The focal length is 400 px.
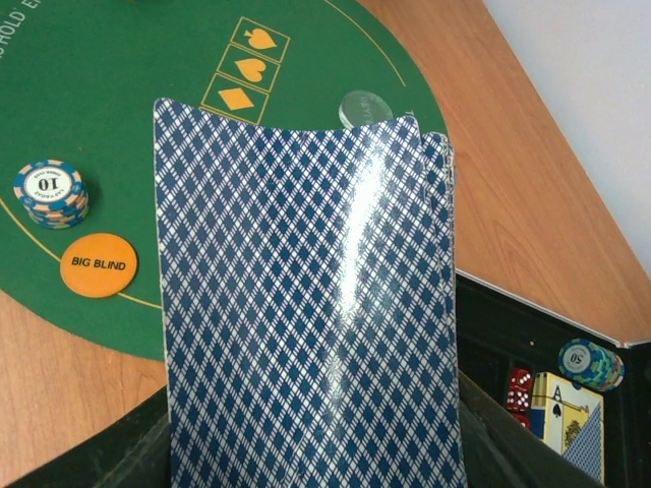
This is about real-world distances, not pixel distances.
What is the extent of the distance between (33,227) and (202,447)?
0.292m

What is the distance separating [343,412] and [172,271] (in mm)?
39

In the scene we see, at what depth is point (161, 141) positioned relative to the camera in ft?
0.245

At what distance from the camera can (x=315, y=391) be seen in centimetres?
7.2

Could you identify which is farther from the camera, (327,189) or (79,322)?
(79,322)

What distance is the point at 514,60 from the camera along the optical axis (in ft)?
1.898

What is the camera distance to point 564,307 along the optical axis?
42.3cm

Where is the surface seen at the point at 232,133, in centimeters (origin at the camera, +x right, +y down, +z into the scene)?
(-1.9, -2.2, 8.2)

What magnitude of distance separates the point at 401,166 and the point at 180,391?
60mm

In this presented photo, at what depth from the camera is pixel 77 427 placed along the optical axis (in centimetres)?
24.9

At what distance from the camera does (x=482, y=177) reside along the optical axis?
0.460 metres

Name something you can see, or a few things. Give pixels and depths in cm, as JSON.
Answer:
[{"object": "fanned deck", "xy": [305, 306], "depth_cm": 7.5}]

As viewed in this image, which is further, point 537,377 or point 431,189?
point 537,377

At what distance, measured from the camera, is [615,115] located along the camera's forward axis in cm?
49.5

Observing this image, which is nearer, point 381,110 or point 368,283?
point 368,283

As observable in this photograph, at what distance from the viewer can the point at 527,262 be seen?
0.431 metres

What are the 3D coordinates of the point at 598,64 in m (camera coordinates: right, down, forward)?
(0.347, -0.226, 0.500)

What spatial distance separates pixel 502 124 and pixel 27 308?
53.2cm
